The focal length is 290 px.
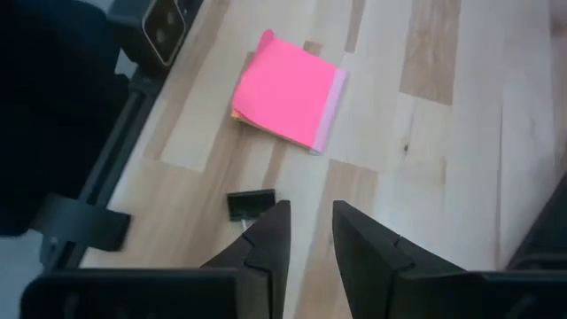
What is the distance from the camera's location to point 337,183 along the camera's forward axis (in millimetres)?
212

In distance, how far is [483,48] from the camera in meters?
0.262

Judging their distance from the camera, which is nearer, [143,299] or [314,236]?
[143,299]

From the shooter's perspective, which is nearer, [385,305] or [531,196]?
[385,305]

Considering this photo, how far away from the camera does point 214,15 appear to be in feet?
0.829

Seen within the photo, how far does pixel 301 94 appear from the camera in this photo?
0.729ft

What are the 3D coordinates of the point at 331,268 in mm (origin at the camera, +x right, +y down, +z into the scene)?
(32, 72, 193)

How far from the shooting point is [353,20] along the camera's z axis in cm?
26.2

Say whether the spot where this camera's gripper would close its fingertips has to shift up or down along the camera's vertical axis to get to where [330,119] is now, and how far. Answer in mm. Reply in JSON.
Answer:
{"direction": "up", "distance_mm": 52}

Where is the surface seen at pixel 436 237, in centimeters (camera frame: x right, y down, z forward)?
(10.9, 5.4, 20.5)

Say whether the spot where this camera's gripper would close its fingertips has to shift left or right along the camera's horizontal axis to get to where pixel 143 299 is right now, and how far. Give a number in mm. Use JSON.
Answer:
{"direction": "left", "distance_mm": 28}

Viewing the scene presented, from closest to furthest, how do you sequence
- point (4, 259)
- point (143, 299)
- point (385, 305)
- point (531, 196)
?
point (143, 299) < point (385, 305) < point (4, 259) < point (531, 196)

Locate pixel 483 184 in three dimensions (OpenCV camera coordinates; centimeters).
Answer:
(15.3, 1.8, 22.0)

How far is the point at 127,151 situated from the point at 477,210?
0.264m

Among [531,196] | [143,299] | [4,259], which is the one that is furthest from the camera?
[531,196]

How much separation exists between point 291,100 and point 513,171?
18.5cm

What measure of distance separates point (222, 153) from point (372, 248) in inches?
6.38

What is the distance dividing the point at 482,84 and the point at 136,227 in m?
0.301

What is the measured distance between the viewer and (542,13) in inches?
11.02

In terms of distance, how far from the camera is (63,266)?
0.184 m

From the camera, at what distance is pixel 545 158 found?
23.1cm

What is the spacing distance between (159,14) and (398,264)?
0.214m

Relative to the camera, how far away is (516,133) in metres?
0.236

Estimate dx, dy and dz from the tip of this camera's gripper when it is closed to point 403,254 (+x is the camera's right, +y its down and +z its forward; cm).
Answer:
(1.6, 0.3, -4.4)

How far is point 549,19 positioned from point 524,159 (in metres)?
0.160

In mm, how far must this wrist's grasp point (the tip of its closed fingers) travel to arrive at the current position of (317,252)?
98

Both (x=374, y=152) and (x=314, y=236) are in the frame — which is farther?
(x=374, y=152)
